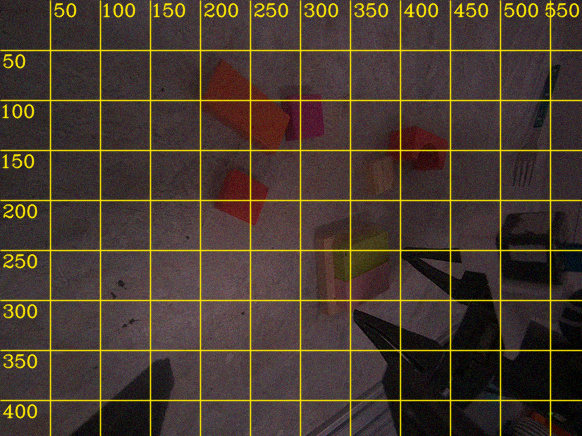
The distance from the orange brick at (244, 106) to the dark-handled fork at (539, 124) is 56.8cm.
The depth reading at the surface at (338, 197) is 24.8cm.
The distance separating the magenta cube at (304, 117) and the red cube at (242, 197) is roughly 7.9cm.
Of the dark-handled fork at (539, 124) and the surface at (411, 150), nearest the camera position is the surface at (411, 150).
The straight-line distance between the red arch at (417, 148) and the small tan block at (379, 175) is 4.6cm.
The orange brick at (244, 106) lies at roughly 17.1cm from the camera.
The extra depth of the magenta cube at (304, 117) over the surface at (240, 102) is 2.9cm.
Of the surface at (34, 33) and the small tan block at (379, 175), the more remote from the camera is the small tan block at (379, 175).
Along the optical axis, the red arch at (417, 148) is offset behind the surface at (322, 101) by 5.1cm.
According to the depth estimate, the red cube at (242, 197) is 17.7cm from the camera.
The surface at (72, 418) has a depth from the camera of 14.4cm.
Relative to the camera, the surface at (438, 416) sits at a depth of 6.5cm.
